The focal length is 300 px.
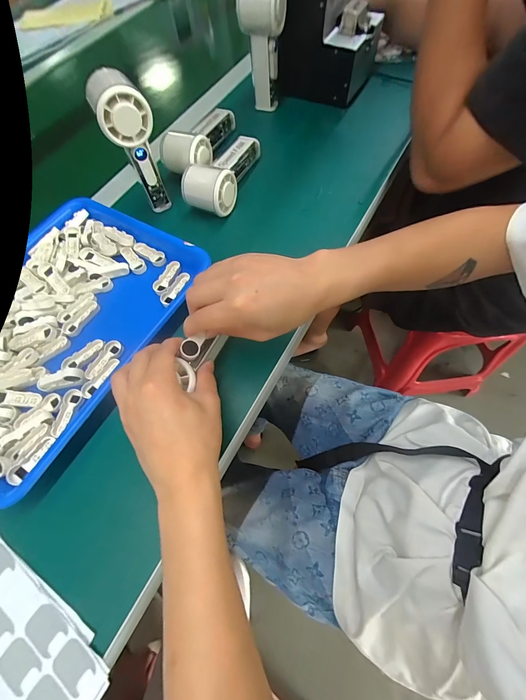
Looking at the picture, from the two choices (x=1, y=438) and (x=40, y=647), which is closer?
(x=40, y=647)

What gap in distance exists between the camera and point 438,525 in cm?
33.2

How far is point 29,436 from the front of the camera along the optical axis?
305mm

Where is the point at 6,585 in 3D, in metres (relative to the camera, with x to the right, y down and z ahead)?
(-0.222, 0.203, 0.261)

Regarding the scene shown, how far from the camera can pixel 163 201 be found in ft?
1.449

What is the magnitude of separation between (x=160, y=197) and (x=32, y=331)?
24.7 centimetres

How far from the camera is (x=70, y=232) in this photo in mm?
405

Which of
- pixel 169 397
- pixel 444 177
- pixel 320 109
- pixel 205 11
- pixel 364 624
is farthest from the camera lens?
pixel 205 11

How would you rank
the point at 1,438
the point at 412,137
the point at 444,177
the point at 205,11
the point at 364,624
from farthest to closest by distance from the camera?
1. the point at 205,11
2. the point at 412,137
3. the point at 444,177
4. the point at 364,624
5. the point at 1,438

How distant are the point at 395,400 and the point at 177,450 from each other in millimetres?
367

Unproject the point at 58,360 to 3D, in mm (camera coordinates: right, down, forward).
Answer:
(-237, 12, 351)

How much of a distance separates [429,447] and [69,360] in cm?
45.5

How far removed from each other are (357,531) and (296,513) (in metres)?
0.084

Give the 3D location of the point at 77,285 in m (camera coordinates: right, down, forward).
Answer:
(-0.235, -0.082, 0.382)

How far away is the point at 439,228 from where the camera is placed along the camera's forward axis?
0.953ft

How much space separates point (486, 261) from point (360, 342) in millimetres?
873

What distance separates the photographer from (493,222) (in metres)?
0.292

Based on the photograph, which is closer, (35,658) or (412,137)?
(35,658)

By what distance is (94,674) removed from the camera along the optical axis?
233 millimetres

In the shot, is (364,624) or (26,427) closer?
(26,427)

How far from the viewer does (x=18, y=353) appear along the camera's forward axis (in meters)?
0.344

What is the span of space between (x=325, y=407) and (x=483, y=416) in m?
0.849

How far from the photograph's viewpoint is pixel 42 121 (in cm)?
87.5
